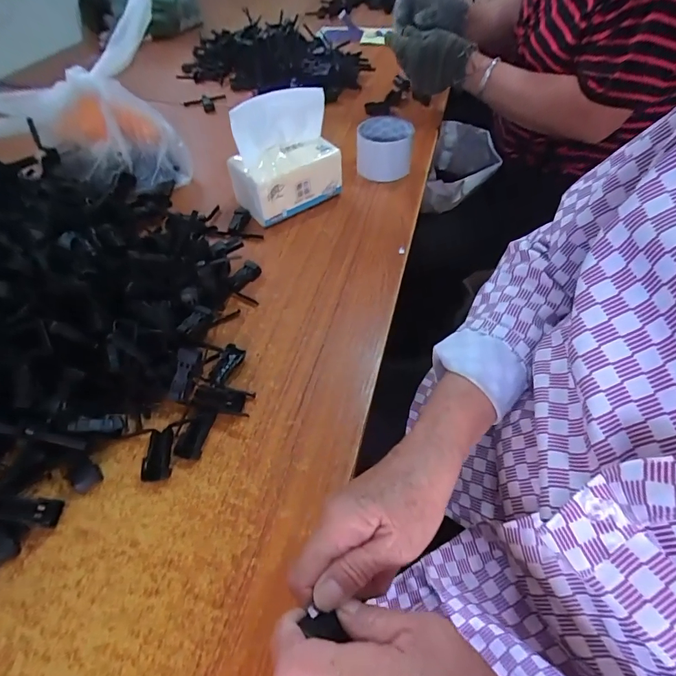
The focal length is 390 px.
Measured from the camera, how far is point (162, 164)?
587 mm

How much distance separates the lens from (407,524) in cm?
22.3

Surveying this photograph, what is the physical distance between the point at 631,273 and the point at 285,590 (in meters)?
0.298

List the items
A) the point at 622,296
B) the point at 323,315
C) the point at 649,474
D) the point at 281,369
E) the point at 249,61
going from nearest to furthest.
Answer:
the point at 649,474 → the point at 622,296 → the point at 281,369 → the point at 323,315 → the point at 249,61

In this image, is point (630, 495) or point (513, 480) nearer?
point (630, 495)

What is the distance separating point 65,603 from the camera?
27.9 centimetres

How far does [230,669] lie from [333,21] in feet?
4.449

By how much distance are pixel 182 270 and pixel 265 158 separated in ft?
0.632

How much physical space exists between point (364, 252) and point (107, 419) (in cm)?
34.3

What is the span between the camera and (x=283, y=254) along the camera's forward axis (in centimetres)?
51.5

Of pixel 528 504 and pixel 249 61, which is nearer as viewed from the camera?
pixel 528 504

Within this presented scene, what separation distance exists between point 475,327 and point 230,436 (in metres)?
0.235

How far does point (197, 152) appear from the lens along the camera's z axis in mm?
762

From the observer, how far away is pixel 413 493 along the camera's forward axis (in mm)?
232

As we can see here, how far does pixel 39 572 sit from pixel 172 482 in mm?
105

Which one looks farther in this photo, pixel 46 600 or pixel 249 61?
pixel 249 61

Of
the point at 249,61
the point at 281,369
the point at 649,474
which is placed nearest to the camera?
the point at 649,474

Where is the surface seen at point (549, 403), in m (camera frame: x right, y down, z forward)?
(0.134, 0.041, 0.246)

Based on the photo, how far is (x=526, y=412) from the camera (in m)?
0.289

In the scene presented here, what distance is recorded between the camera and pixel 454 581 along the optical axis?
0.311 meters

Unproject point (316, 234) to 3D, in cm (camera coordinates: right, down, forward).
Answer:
(-2.9, -14.3, 53.5)

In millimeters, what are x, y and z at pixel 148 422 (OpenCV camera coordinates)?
(-179, 80, 367)

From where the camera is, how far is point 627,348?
204mm
